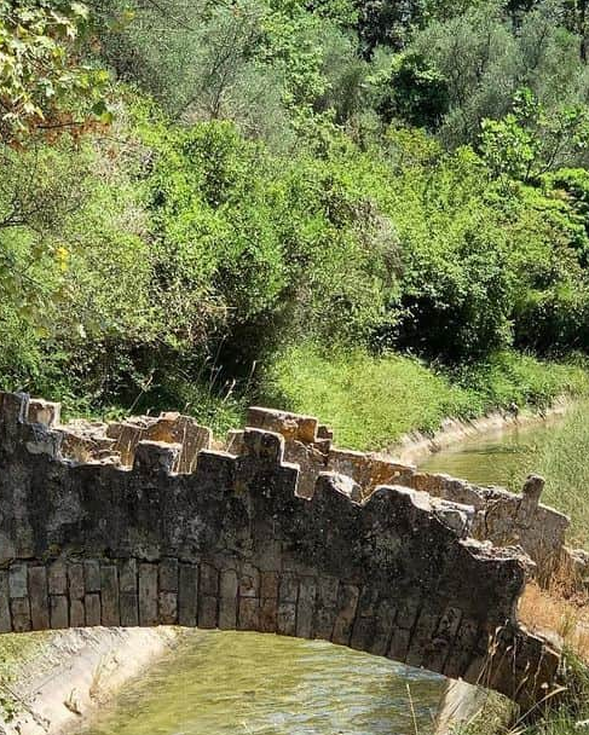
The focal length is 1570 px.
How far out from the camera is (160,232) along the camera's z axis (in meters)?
19.8

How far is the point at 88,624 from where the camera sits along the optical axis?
789 centimetres

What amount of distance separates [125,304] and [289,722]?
6813 millimetres

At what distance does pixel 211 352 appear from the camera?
21465mm

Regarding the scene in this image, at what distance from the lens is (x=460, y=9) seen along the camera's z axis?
52.2 m

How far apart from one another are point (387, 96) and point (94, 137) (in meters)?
30.8

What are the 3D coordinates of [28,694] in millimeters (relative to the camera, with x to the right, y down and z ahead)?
(-1956, 2414, 11747)

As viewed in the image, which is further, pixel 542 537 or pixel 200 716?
pixel 200 716

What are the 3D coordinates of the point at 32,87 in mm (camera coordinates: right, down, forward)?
(-1306, -1399, 7997)

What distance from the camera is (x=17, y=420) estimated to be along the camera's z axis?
7.67 m

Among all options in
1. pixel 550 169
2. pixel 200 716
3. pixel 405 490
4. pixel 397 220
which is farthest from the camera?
pixel 550 169

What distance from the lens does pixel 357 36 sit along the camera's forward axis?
2126 inches

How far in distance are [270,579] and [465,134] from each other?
1584 inches

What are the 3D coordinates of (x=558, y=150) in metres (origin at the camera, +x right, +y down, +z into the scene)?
(7.47, -6.16, 44.29)

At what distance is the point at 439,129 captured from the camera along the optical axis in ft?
155

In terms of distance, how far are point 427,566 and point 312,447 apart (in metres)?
1.35

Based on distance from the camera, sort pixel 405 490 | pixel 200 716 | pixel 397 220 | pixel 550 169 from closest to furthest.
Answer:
pixel 405 490 → pixel 200 716 → pixel 397 220 → pixel 550 169

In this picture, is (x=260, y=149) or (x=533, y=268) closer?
(x=260, y=149)

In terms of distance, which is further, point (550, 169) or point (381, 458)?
point (550, 169)

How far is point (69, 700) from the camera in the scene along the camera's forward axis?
40.0ft

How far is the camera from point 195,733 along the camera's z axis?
11.6m

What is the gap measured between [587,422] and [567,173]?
20.6 meters

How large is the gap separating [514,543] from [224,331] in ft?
41.9
